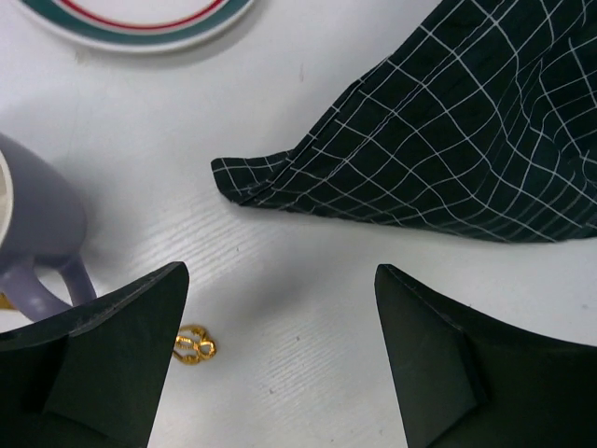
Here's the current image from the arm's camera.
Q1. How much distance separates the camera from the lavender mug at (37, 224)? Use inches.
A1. Maybe 6 inches.

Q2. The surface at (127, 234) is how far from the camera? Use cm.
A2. Looks like 24 centimetres.

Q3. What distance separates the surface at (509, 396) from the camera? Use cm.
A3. It's about 6 centimetres away.

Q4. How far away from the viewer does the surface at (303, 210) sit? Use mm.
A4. Approximately 251 millimetres.

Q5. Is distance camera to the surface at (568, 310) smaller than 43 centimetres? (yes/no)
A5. Yes

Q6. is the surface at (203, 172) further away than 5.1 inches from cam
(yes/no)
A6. Yes

